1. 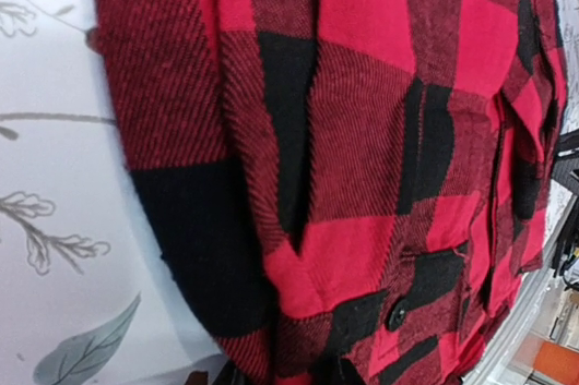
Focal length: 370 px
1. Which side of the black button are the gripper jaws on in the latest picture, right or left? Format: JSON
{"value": "left"}
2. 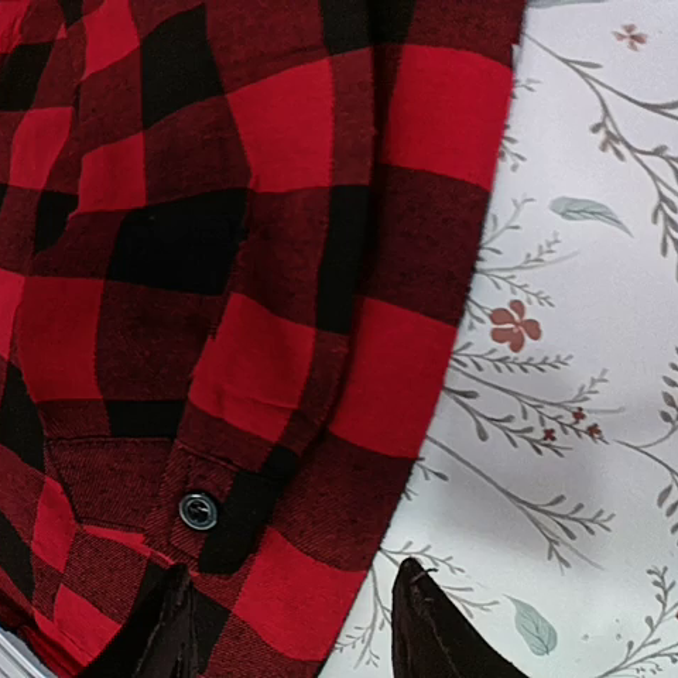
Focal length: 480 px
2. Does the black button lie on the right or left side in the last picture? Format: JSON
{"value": "left"}
